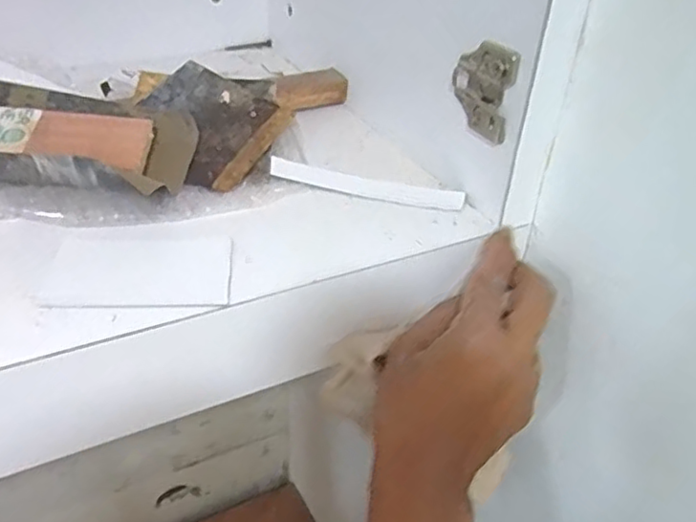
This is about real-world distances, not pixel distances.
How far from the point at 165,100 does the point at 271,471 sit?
31.39 inches

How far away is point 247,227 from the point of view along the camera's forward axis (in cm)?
37.9

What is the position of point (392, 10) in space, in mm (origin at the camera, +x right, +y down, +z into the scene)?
(44, -248, 629)

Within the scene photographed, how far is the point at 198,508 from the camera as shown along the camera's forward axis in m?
1.052

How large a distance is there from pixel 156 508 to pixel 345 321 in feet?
2.603

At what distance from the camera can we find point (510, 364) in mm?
332

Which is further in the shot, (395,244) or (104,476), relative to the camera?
(104,476)

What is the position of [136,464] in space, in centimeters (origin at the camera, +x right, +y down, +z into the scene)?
(-31.5, 30.2, 94.5)

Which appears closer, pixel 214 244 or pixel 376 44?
pixel 214 244

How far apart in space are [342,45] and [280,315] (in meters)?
0.394

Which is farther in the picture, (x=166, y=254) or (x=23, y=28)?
(x=23, y=28)

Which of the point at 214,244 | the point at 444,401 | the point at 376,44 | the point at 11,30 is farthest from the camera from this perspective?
the point at 376,44

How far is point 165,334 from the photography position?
1.007 ft

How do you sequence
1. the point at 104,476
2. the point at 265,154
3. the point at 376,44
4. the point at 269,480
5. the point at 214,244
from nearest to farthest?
the point at 214,244, the point at 265,154, the point at 376,44, the point at 104,476, the point at 269,480

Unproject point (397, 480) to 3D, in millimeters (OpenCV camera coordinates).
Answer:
(26, 114, 329)

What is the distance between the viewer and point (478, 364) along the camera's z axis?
32.9 centimetres

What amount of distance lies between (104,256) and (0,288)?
5.3cm

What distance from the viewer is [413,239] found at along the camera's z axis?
378 millimetres

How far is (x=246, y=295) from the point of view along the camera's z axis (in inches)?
12.92

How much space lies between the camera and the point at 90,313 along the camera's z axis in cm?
31.0

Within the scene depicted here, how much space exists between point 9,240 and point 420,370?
23.8 cm

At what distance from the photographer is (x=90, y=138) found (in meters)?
0.380

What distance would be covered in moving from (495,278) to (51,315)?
0.762ft
